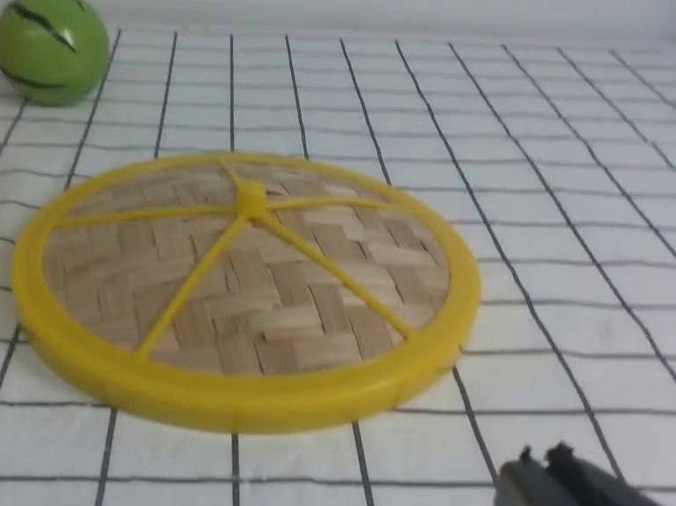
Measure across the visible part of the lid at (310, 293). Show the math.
Real size ≈ 21.0 cm
Opposite edges: (14, 293), (480, 293)
Size in the image = 480 - 14 = 466 px
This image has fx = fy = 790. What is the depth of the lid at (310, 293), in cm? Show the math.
Distance from the camera = focal length * real size / size in the image = 790 * 21.0 / 466 = 35.6 cm
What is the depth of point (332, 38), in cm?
70.9
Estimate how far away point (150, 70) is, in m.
0.631
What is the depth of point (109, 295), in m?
0.344
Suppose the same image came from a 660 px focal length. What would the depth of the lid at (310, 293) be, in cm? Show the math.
Distance from the camera = focal length * real size / size in the image = 660 * 21.0 / 466 = 29.7 cm
